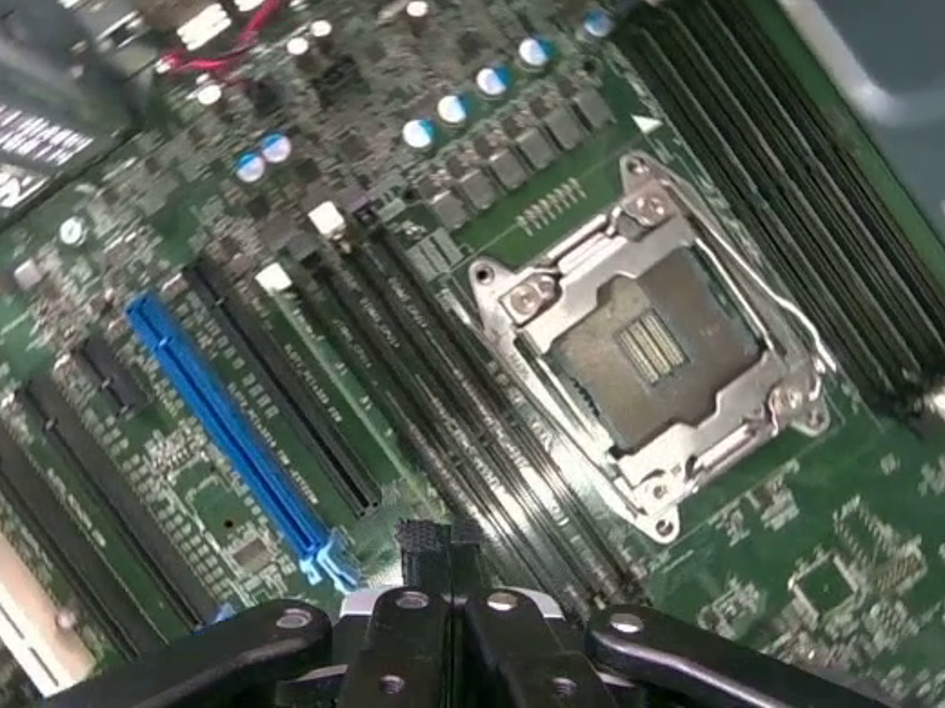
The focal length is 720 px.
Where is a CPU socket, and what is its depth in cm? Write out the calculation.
Position in the image: (664, 354)
Edge pixels: (576, 233), (740, 457)
Span in the image = √((740 - 576)² + (457 - 233)²) = 278 px
Physical span ≈ 8.3 cm
Depth = focal length × physical span / span in the image = 720 × 8.3 / 278 = 21.5 cm
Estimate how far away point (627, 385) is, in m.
0.21
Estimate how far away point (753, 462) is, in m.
0.22
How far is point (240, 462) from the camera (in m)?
0.21
